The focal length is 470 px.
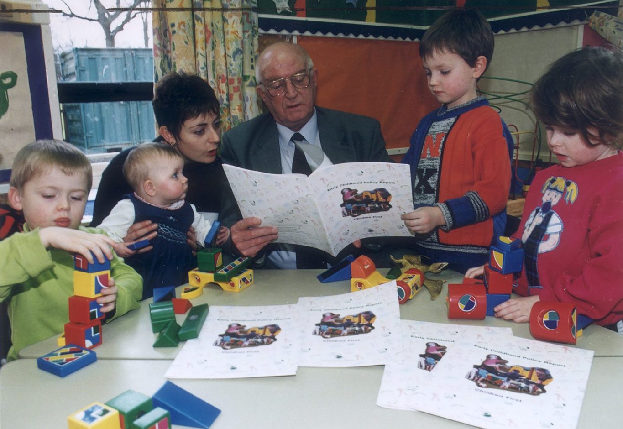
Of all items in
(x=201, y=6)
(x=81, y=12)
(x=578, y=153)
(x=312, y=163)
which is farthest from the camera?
(x=201, y=6)

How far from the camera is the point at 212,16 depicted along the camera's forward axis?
201cm

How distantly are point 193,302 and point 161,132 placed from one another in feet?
2.53

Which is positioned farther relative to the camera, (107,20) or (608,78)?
(107,20)

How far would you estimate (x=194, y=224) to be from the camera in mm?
1547

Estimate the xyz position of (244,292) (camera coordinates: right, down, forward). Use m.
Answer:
(-0.16, 0.19, 1.11)

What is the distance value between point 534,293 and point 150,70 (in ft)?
5.44

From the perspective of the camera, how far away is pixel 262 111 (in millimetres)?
2277

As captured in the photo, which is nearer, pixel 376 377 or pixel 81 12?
pixel 376 377

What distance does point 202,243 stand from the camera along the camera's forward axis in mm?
1515

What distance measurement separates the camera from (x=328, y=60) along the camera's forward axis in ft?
8.17

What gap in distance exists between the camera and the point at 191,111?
5.13 ft

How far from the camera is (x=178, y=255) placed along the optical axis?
1440mm

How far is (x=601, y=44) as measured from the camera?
1996 mm

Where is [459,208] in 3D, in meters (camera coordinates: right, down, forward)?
(0.40, -0.02, 1.27)

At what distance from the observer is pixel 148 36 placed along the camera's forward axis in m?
1.85

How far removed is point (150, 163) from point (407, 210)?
78 centimetres

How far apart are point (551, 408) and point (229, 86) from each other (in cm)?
188

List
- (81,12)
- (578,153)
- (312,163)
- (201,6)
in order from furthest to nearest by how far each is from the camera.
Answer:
(201,6) → (312,163) → (81,12) → (578,153)

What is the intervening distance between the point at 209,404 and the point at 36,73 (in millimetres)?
919

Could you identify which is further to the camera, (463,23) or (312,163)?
(312,163)

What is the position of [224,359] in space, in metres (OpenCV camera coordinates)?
(-0.15, 0.25, 0.79)

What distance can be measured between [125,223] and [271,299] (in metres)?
0.57
